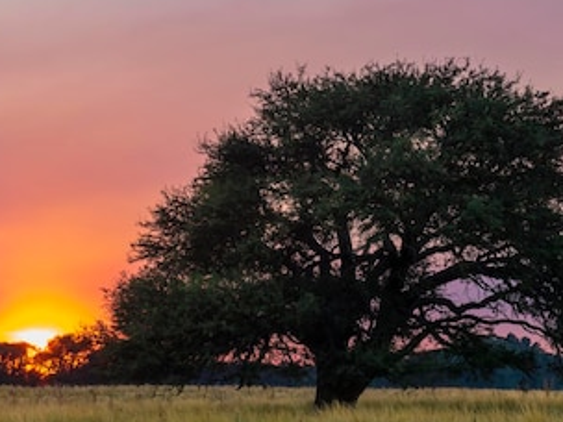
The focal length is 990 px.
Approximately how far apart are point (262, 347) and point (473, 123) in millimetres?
8476

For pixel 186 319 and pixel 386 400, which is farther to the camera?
pixel 386 400

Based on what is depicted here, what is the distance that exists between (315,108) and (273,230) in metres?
3.83

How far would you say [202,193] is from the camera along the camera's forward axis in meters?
29.4

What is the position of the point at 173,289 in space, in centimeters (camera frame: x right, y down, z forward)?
(-300, 217, 2742)

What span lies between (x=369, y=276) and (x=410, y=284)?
122 cm

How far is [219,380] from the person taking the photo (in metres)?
29.4

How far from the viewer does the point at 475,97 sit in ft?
92.3

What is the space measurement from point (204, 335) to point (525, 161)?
10.3 meters

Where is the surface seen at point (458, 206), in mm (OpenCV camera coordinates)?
(4645, -131, 26425)

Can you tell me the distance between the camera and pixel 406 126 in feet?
92.9

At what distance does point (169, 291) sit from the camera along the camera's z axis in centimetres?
2759

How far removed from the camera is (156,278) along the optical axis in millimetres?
29084

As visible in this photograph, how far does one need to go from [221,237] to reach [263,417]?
9571 mm

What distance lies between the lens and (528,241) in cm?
2690

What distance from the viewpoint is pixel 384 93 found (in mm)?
29104

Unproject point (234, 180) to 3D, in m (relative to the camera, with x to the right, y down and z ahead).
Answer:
(-1.42, -0.92, 29.77)

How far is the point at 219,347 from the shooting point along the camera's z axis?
90.2ft

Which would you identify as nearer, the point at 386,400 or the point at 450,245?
the point at 450,245

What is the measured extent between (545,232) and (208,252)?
981 cm
